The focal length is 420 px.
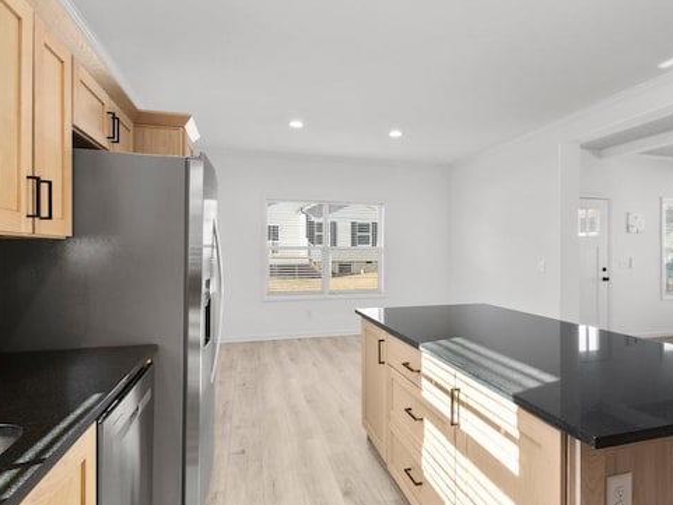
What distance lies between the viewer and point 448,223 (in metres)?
6.71

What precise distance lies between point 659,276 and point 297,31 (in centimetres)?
629

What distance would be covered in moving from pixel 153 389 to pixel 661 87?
3.96 metres

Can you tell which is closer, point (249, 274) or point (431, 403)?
point (431, 403)

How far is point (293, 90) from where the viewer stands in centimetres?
361

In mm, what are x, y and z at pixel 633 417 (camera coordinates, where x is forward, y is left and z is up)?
(988, -731, -407)

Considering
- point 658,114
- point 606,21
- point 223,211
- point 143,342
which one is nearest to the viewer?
point 143,342

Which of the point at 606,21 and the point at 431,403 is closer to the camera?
the point at 431,403

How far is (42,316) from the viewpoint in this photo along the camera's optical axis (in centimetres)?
191

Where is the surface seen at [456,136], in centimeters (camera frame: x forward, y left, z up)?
(495, -145, 139)

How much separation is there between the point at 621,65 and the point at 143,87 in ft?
12.2

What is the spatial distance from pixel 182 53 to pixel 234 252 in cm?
329

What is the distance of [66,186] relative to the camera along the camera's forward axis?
71.2 inches

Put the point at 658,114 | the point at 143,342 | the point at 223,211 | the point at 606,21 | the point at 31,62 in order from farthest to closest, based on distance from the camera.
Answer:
the point at 223,211 > the point at 658,114 > the point at 606,21 > the point at 143,342 > the point at 31,62

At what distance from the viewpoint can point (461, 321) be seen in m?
2.33

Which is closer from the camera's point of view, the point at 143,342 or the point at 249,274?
the point at 143,342

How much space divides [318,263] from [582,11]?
182 inches

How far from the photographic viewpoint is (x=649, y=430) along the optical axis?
3.05 ft

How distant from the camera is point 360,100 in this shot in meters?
3.80

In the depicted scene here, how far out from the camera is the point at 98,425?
51.6 inches

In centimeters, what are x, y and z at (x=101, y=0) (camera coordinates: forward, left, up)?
(237, 125, 135)

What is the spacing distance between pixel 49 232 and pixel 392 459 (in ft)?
6.25

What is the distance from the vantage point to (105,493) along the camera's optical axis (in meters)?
1.39
